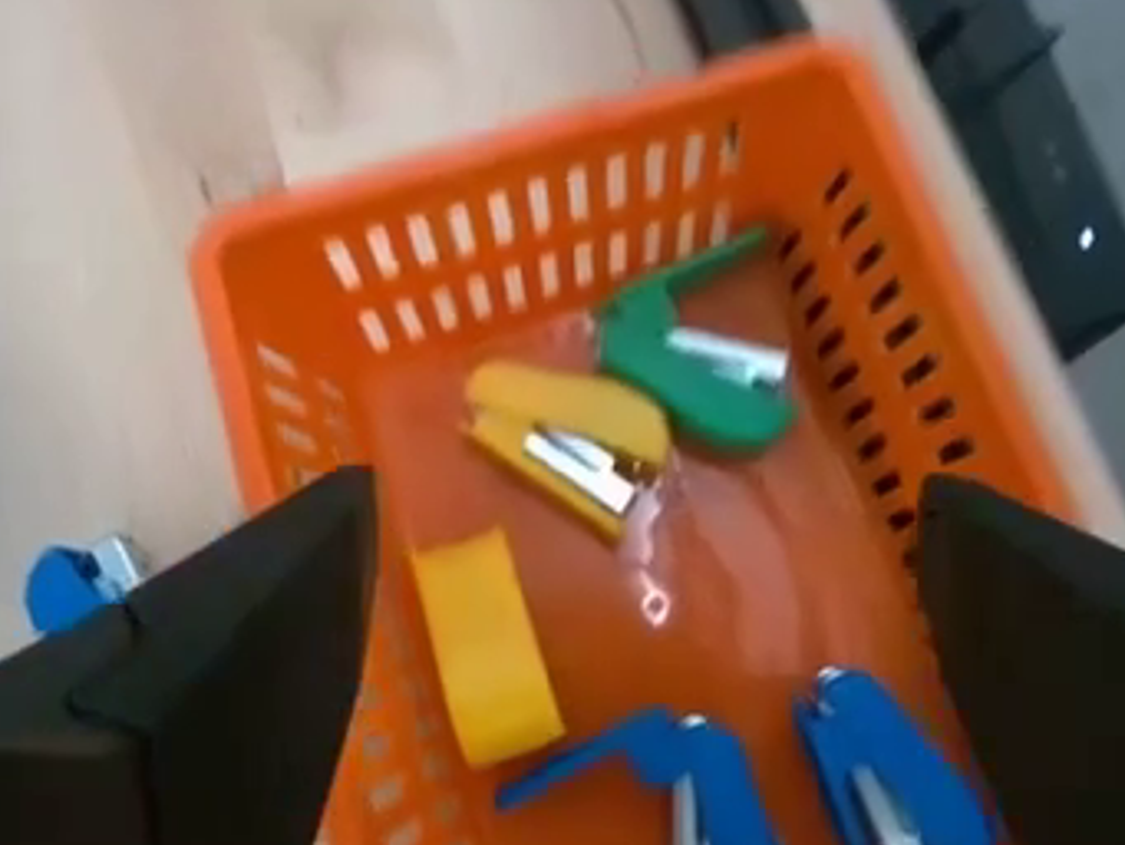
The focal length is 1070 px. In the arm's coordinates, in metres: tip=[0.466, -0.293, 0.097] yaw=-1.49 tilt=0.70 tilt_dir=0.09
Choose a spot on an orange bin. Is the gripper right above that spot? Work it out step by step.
Orange bin: pixel (427, 265)
Spot straight below the gripper: (608, 602)
Error right in the image ≈ -0.034 m
Error up in the image ≈ 0.056 m
Image right, in the arm's axes = (cos(yaw), sin(yaw)) = (cos(-1.49), sin(-1.49)) = (0.081, -0.997)
Image up, in the arm's axes = (-sin(yaw), cos(yaw)) = (0.997, 0.081)
Move = error right * image right + error up * image up = -0.034 * (0.081, -0.997) + 0.056 * (0.997, 0.081) = (0.053, 0.038) m
Target = tip + move = (0.466, -0.293) + (0.053, 0.038) = (0.519, -0.255) m
Distance to move = sqrt(0.053^2 + 0.038^2) = 0.065 m
Lined up (within 0.02 m)? 0.065 >= 0.02, so no
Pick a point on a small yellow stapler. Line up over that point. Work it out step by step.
Small yellow stapler: pixel (572, 427)
Spot straight below the gripper: (608, 602)
Error right in the image ≈ -0.008 m
Error up in the image ≈ 0.030 m
Image right, in the arm's axes = (cos(yaw), sin(yaw)) = (cos(-1.49), sin(-1.49)) = (0.081, -0.997)
Image up, in the arm's axes = (-sin(yaw), cos(yaw)) = (0.997, 0.081)
Move = error right * image right + error up * image up = -0.008 * (0.081, -0.997) + 0.030 * (0.997, 0.081) = (0.029, 0.010) m
Target = tip + move = (0.466, -0.293) + (0.029, 0.010) = (0.495, -0.283) m
Distance to move = sqrt(0.029^2 + 0.010^2) = 0.031 m
Already lined up (within 0.02 m)? 0.031 >= 0.02, so no
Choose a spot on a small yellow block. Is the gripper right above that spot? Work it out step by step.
Small yellow block: pixel (493, 675)
Spot straight below the gripper: (608, 602)
Error right in the image ≈ -0.021 m
Error up in the image ≈ -0.013 m
Image right, in the arm's axes = (cos(yaw), sin(yaw)) = (cos(-1.49), sin(-1.49)) = (0.081, -0.997)
Image up, in the arm's axes = (-sin(yaw), cos(yaw)) = (0.997, 0.081)
Move = error right * image right + error up * image up = -0.021 * (0.081, -0.997) + (-0.013) * (0.997, 0.081) = (-0.015, 0.020) m
Target = tip + move = (0.466, -0.293) + (-0.015, 0.020) = (0.451, -0.273) m
Distance to move = sqrt((-0.015)^2 + 0.020^2) = 0.025 m
Lined up (within 0.02 m)? 0.025 >= 0.02, so no
